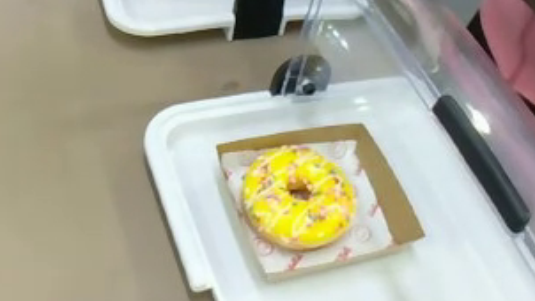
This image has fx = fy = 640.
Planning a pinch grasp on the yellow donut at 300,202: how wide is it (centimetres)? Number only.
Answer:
9.4
